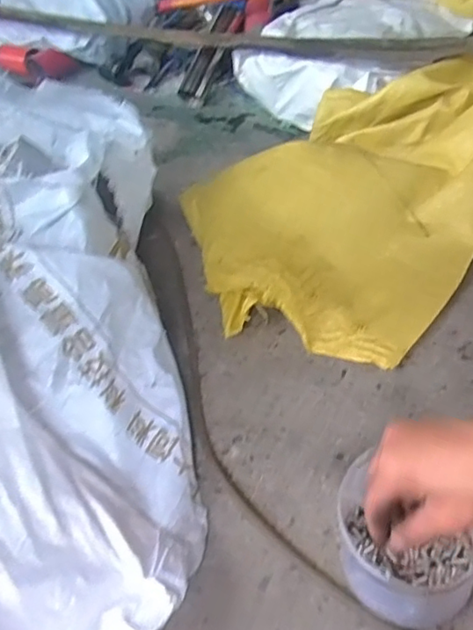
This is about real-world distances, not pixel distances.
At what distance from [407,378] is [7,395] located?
0.42 meters

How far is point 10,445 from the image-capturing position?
0.49 m

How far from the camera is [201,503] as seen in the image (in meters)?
0.58

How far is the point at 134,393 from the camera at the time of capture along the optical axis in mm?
609

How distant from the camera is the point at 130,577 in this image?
491mm

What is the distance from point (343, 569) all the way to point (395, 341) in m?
0.27

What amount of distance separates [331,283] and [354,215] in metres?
0.11

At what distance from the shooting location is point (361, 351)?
67.4 centimetres

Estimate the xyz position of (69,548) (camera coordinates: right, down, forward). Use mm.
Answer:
(-134, 187, 483)

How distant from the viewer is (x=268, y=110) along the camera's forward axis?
46.16 inches

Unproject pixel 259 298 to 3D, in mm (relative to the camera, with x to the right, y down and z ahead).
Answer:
(27, -20, 668)

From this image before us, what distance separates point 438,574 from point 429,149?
0.63 m

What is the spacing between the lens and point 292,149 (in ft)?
2.66

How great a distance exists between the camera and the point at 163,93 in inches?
52.38

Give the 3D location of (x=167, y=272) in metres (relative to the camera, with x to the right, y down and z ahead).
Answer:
(-0.102, -0.063, 0.846)

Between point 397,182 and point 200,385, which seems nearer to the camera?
point 200,385

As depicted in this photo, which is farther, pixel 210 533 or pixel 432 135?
pixel 432 135

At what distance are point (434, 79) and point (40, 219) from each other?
65.1cm

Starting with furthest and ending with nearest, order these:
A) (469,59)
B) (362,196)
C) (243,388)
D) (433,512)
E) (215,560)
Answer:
(469,59)
(362,196)
(243,388)
(215,560)
(433,512)

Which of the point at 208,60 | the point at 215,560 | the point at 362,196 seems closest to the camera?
the point at 215,560

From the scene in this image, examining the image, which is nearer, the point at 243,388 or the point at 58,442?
the point at 58,442

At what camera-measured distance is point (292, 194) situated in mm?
801

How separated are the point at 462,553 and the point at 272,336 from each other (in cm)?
32.5
